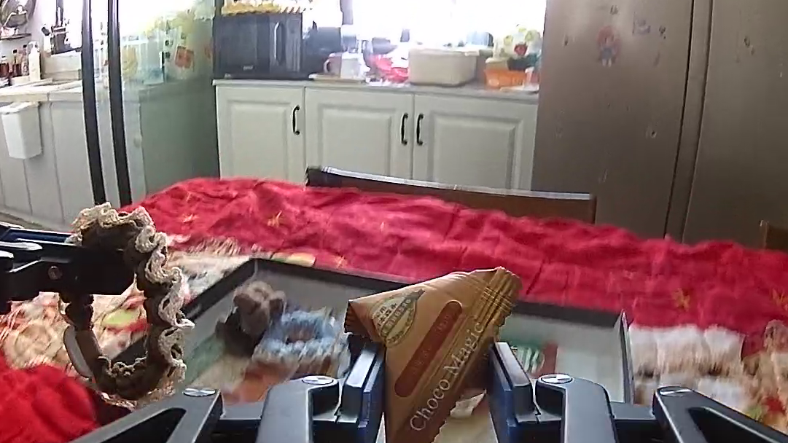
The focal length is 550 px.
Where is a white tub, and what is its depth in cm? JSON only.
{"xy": [442, 65], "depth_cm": 194.2}
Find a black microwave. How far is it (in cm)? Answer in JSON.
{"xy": [259, 42], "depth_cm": 203.3}
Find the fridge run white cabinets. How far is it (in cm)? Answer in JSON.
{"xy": [377, 130], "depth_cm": 197.8}
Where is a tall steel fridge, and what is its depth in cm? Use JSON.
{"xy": [697, 6], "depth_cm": 121.7}
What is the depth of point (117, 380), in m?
0.18
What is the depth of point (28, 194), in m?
2.52
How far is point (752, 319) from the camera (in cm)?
44.6
